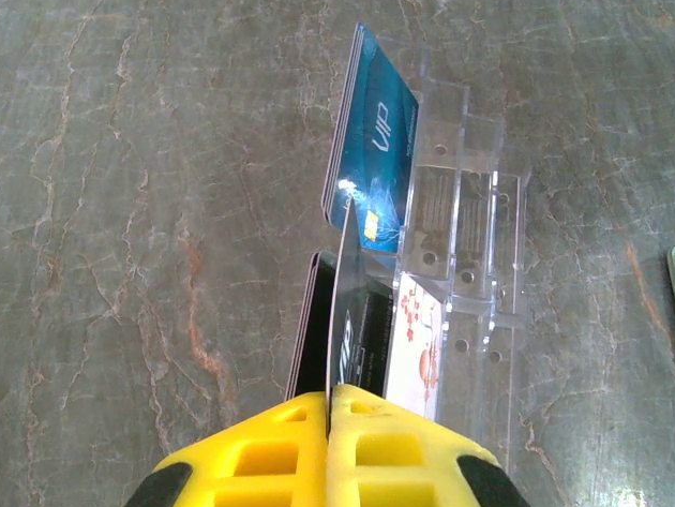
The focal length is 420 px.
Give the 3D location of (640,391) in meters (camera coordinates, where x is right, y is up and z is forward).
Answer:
(0.166, -0.076, 0.232)

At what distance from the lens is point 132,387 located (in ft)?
0.766

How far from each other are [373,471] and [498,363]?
19.8cm

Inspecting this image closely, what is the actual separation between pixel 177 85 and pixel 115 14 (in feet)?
0.288

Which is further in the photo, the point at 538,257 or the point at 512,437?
the point at 538,257

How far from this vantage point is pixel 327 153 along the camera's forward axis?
279 mm

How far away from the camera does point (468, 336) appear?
0.240 m

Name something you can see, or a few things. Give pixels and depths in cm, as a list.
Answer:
- whitish card [414,340]: 16.5 cm

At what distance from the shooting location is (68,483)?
21.8 centimetres

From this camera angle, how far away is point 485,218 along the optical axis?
0.264 metres

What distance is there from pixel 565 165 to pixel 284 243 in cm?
18.9

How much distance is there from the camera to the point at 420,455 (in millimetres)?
68

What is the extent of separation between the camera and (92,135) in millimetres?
285

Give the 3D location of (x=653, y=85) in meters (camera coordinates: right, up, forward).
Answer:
(0.220, 0.117, 0.294)

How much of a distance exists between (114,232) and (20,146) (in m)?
0.099

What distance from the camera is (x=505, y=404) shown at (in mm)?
229

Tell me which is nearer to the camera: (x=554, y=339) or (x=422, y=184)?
(x=554, y=339)

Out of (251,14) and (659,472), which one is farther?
(251,14)
